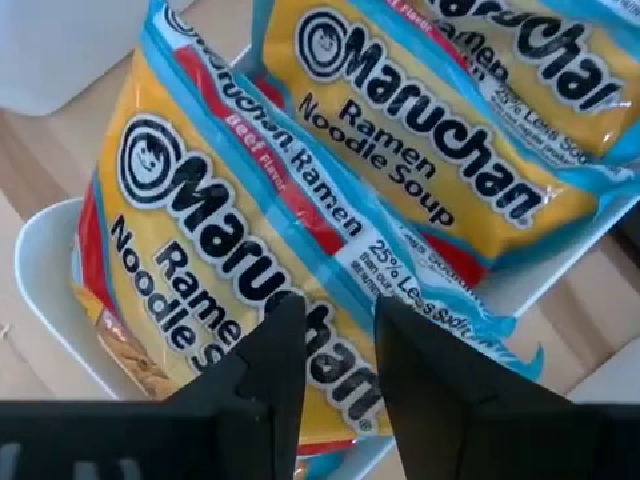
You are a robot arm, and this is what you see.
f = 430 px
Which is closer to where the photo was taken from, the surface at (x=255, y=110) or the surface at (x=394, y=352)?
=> the surface at (x=394, y=352)
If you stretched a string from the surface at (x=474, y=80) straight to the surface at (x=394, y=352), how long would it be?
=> approx. 90 mm
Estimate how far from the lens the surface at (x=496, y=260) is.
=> approx. 144 mm
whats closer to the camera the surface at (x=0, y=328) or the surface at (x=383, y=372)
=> the surface at (x=383, y=372)
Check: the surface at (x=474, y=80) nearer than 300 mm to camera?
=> yes
